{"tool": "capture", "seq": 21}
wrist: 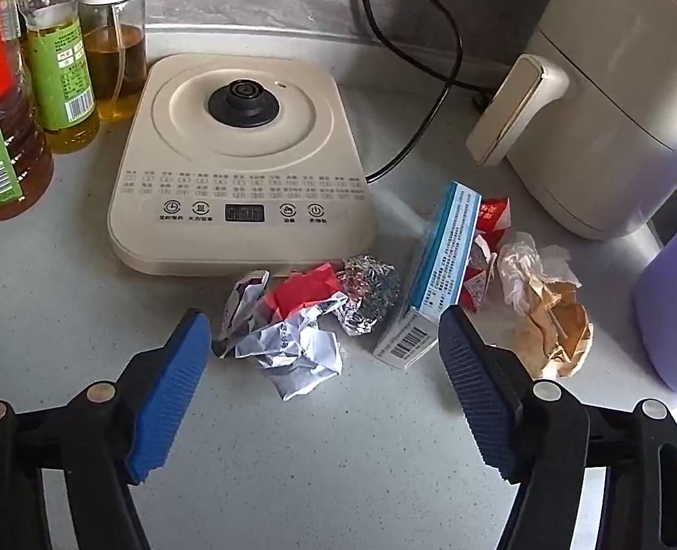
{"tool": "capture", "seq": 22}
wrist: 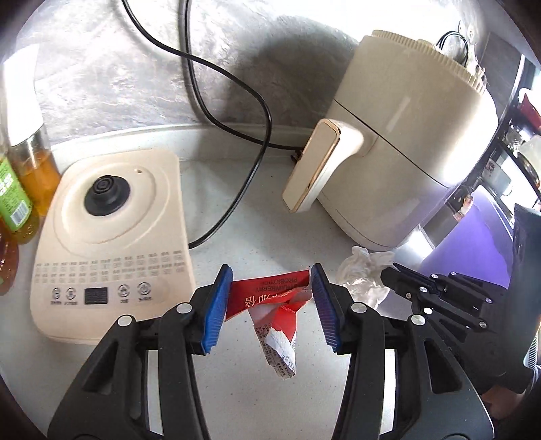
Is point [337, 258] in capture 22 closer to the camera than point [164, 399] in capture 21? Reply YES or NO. NO
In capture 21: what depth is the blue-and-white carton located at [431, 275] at 0.200m
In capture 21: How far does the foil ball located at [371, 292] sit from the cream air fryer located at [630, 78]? 0.263m
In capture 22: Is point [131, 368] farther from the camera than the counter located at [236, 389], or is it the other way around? The counter located at [236, 389]
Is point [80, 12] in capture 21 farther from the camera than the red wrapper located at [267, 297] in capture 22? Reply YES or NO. YES
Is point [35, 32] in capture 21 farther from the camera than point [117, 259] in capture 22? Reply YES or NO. YES
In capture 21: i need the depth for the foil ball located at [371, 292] 0.213m
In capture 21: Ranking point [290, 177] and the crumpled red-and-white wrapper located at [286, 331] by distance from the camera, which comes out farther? Point [290, 177]
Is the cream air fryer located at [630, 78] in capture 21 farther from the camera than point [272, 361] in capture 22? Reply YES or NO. YES
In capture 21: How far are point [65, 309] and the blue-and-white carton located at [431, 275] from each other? 0.208m
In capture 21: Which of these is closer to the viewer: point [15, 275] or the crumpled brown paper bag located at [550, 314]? Point [15, 275]
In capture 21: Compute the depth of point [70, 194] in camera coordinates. 0.237m
